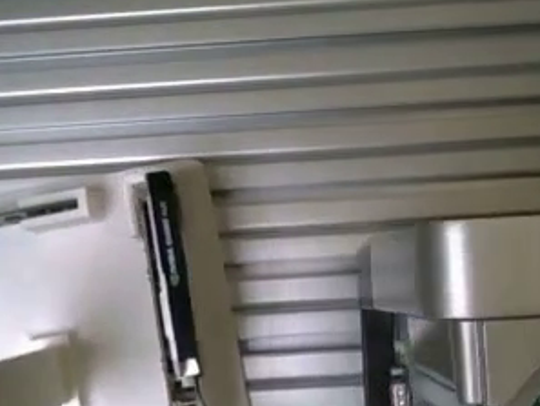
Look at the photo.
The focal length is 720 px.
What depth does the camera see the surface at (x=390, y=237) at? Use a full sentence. The distance from the camera to the surface at (x=390, y=237) comes out to 0.275 meters.
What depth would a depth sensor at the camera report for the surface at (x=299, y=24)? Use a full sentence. In camera coordinates, the surface at (x=299, y=24) has a depth of 0.397 meters.
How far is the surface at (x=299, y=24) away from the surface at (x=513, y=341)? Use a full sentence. The real-world distance between the surface at (x=299, y=24) and the surface at (x=513, y=341) is approximately 0.239 meters.
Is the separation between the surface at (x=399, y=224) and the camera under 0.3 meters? Nope.
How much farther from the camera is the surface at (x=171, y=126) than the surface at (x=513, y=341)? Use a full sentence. The surface at (x=171, y=126) is farther from the camera than the surface at (x=513, y=341) by 0.181 meters.
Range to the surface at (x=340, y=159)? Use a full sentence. From where the picture was taken, the surface at (x=340, y=159) is about 0.387 meters away.
